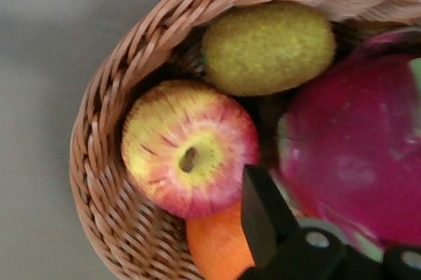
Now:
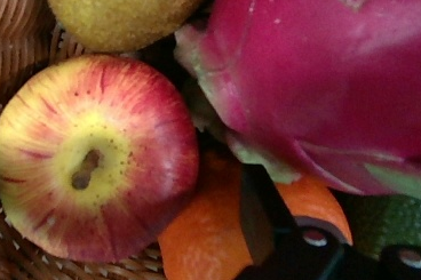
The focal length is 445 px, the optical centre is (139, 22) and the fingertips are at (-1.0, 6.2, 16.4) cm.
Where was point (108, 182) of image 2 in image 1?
[200, 174]
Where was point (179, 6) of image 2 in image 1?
[285, 89]
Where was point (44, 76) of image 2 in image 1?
[188, 95]
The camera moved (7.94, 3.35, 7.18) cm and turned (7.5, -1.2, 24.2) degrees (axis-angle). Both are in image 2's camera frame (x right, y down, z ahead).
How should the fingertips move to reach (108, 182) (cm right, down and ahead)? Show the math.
In image 1: (200, 174)
Lens distortion: small
With the camera's turn undone = (200, 174) rotated by (-7.5, 1.2, -24.2) degrees = (285, 198)
Parallax in x = 285 - 108 = 177 px
Pixels from centre = 285 - 139 = 146 px
Depth = (focal length × move right - pixels from centre × move ahead) / parallax = (445 × 7.94 - 146 × 7.18) / 177 = (3533.3 - 1048.28) / 177 = 2485.02 / 177 = 14.0 cm
Right of the camera = (x - centre x) × depth / focal length = (108 - 139) × 14.0 / 445 = -1.0 cm
Down from the camera = (y - centre y) × depth / focal length = (182 - 22) × 14.0 / 445 = 5.0 cm
From the fingertips = (right, down, depth) - fingertips = (-1.0, 5.0, 14.0) - (-1.0, 6.2, 16.4) = (0.0, -1.2, -2.4) cm
Between the fingers? maybe
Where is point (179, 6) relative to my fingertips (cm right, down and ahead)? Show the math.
In image 1: (285, 89)
Lens distortion: small
With the camera's turn undone = (285, 89) rotated by (-7.5, 1.2, -24.2) degrees = (325, 79)
Parallax in x = 325 - 179 = 146 px
Pixels from centre = 325 - 139 = 186 px
Depth = (focal length × move right - pixels from centre × move ahead) / parallax = (445 × 7.94 - 186 × 7.18) / 146 = (3533.3 - 1335.48) / 146 = 2197.82 / 146 = 15.1 cm
Right of the camera = (x - centre x) × depth / focal length = (179 - 139) × 15.1 / 445 = 1.4 cm
Down from the camera = (y - centre y) × depth / focal length = (6 - 22) × 15.1 / 445 = -0.5 cm
From the fingertips = (right, down, depth) - fingertips = (1.4, -0.5, 15.1) - (-1.0, 6.2, 16.4) = (2.4, -6.7, -1.3) cm
Between the fingers? no
